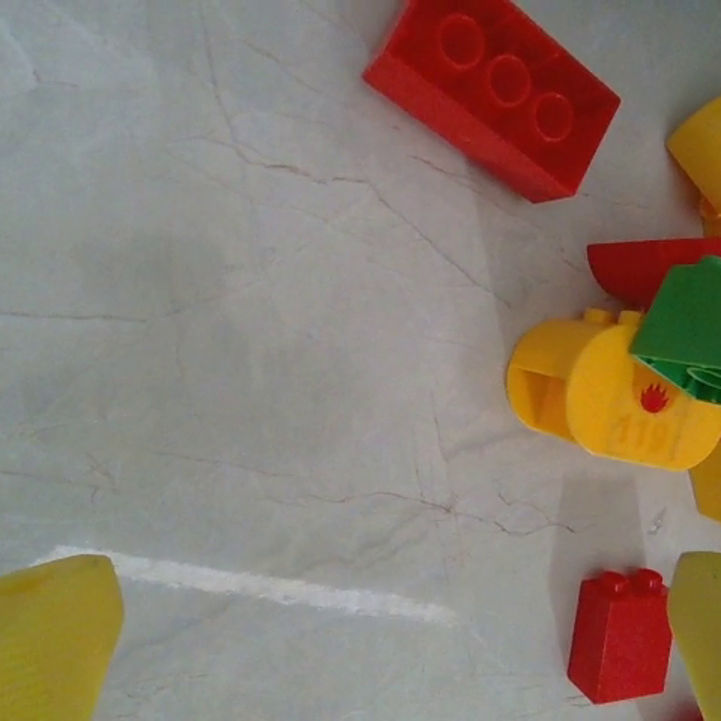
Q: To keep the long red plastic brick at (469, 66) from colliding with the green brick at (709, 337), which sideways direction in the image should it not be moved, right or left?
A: right
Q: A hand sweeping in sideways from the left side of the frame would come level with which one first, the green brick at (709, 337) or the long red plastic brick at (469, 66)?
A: the long red plastic brick
